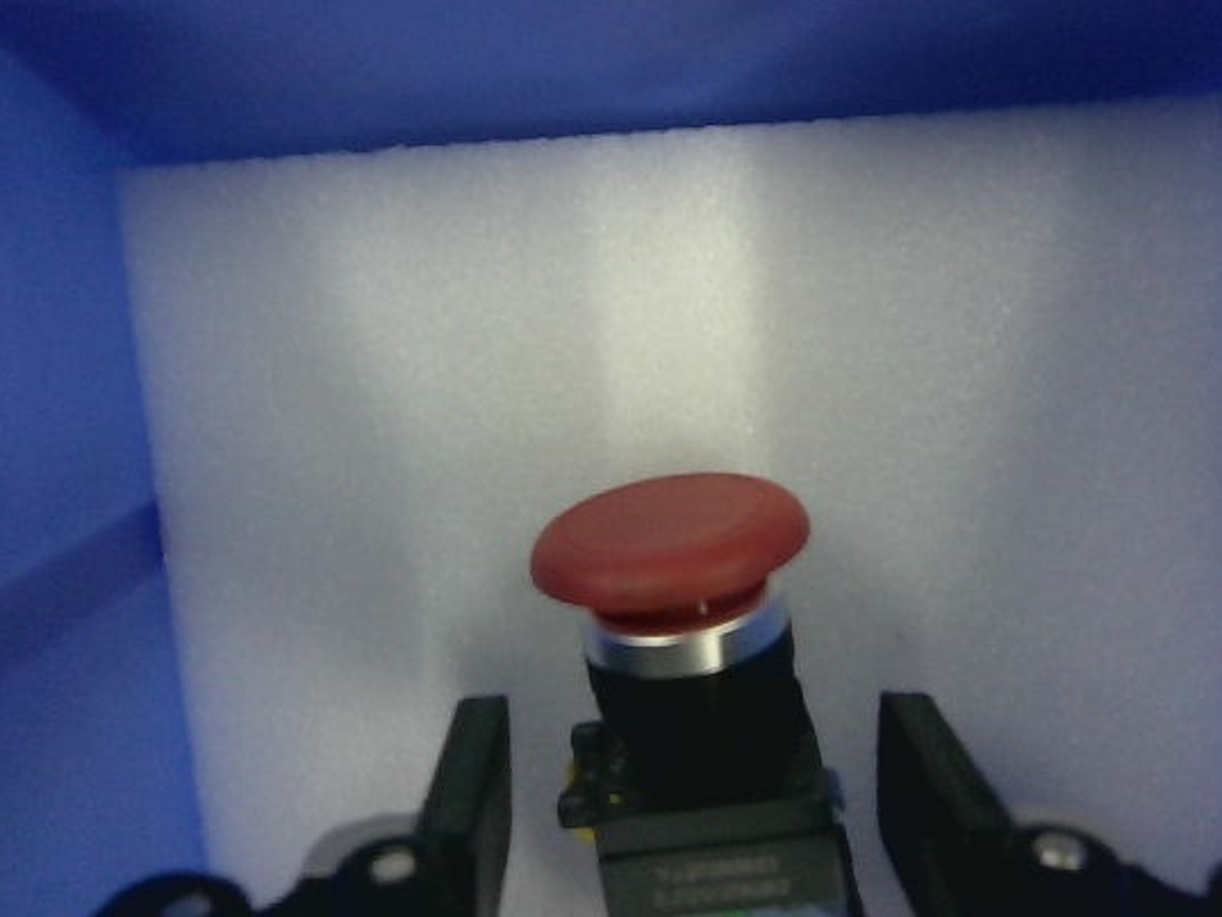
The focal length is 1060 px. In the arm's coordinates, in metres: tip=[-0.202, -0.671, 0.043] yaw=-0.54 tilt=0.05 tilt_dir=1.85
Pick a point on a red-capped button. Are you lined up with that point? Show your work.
Red-capped button: at (672, 549)
Going straight down, the gripper lands at: (692, 751)
Offset right in the image: about -0.002 m
Offset up in the image: about 0.035 m
Image right, in the arm's axes = (cos(yaw), sin(yaw)) = (cos(-0.54), sin(-0.54)) = (0.858, -0.514)
Image up, in the arm's axes = (-sin(yaw), cos(yaw)) = (0.514, 0.858)
Move = offset right * image right + offset up * image up = -0.002 * (0.858, -0.514) + 0.035 * (0.514, 0.858) = (0.016, 0.031) m
Target = tip + move = (-0.202, -0.671) + (0.016, 0.031) = (-0.186, -0.640) m
Length of the move = sqrt(0.016^2 + 0.031^2) = 0.035 m
Lined up (within 0.02 m)? 0.035 >= 0.02, so no
